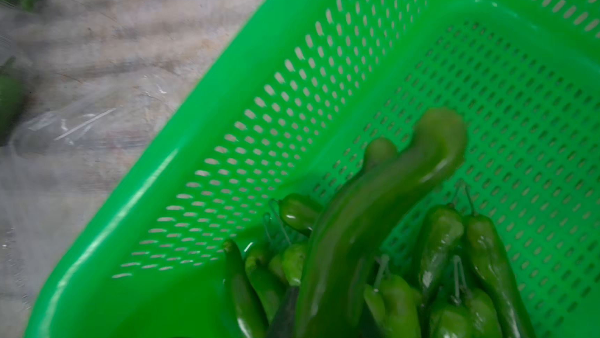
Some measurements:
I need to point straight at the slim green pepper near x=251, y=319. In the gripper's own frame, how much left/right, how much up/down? It's 4.2 centimeters to the left and 5.0 centimeters down in the gripper's frame.
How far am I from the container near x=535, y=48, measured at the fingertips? About 21.0 centimeters straight-line.
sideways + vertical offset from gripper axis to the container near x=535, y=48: To line the gripper up with the container near x=535, y=48 in its own frame, it should move 14.9 centimeters to the right and 8.5 centimeters up.
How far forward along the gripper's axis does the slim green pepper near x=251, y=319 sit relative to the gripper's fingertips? Around 2.5 centimeters forward.
